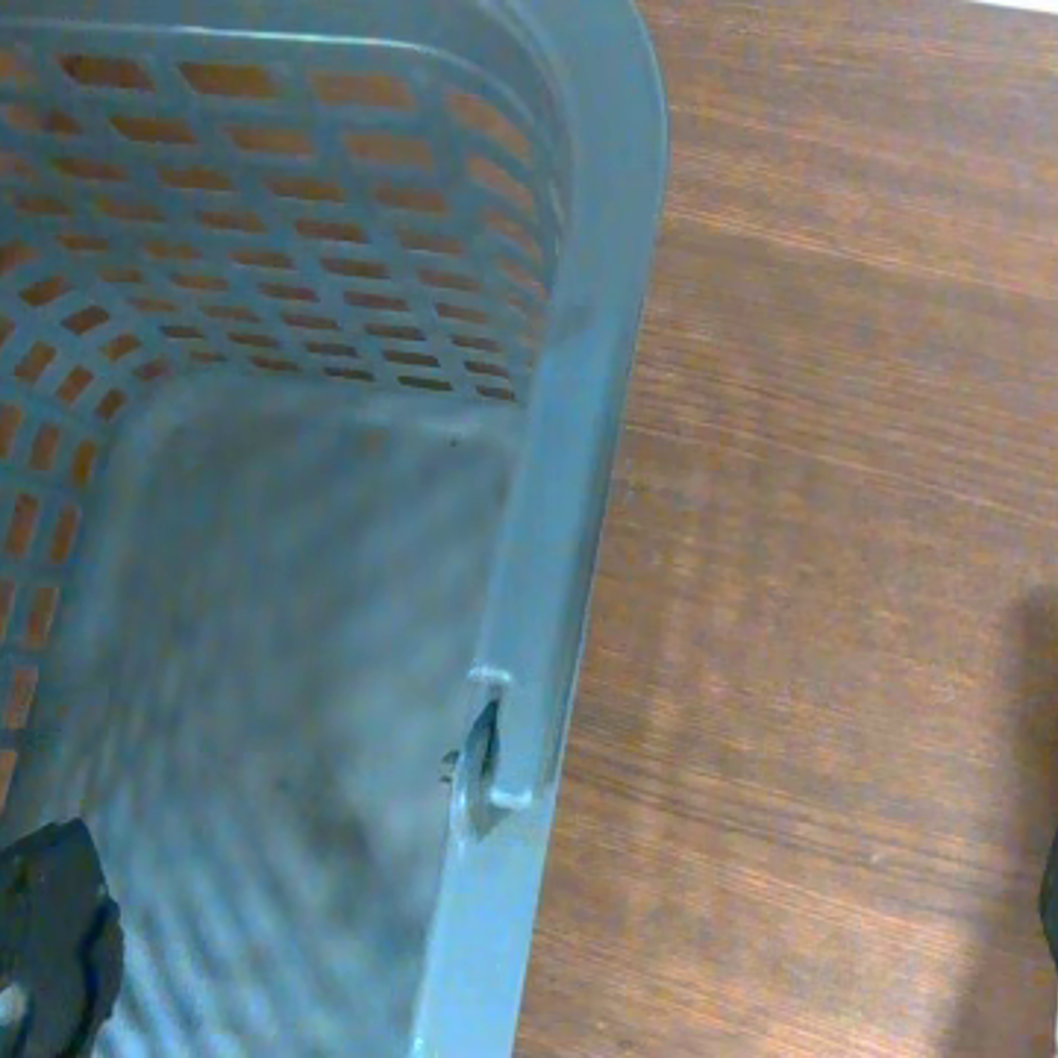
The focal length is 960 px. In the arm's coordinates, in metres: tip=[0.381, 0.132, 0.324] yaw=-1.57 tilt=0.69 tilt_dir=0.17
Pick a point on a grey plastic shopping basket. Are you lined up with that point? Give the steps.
Grey plastic shopping basket: pixel (145, 283)
Where the gripper would land if lowered vertically: (689, 775)
Offset right in the picture ≈ -0.196 m
Offset up in the picture ≈ 0.181 m
Picture right, in the arm's axes = (cos(yaw), sin(yaw)) = (cos(-1.57), sin(-1.57)) = (0.001, -1.000)
Picture up, in the arm's axes = (-sin(yaw), cos(yaw)) = (1.000, 0.001)
Move = offset right × picture right + offset up × picture up = -0.196 × (0.001, -1.000) + 0.181 × (1.000, 0.001) = (0.181, 0.196) m
Target = tip + move = (0.381, 0.132) + (0.181, 0.196) = (0.562, 0.328) m
Distance to move = √(0.181² + 0.196²) = 0.267 m
Lined up (within 0.02 m)? 0.267 ≥ 0.02, so no
